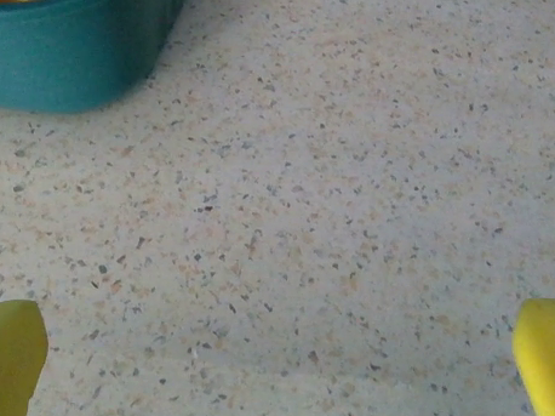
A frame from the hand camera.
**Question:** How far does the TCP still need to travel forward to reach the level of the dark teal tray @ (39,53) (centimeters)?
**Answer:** 9.4 cm

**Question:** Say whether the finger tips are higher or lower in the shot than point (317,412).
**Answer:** higher

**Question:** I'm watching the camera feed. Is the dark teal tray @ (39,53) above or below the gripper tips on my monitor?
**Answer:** above

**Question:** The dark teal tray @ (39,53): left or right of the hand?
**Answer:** left

